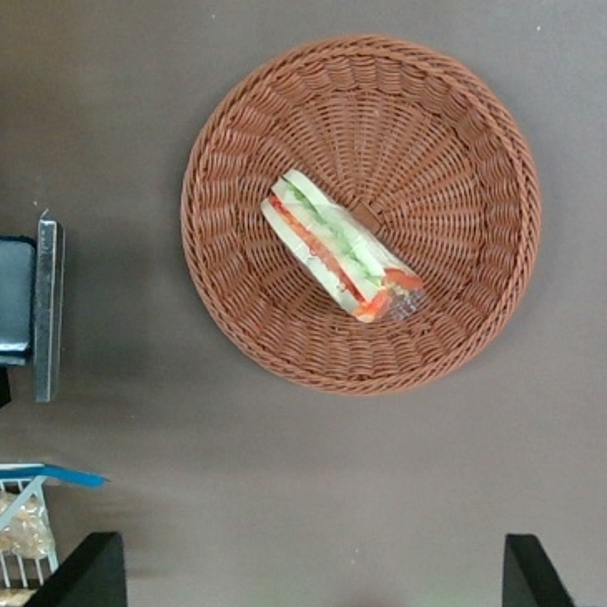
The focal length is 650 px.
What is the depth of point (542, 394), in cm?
63.2
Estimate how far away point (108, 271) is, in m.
0.60
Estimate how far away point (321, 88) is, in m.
0.53
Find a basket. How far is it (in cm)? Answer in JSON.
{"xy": [393, 128], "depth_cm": 53.7}
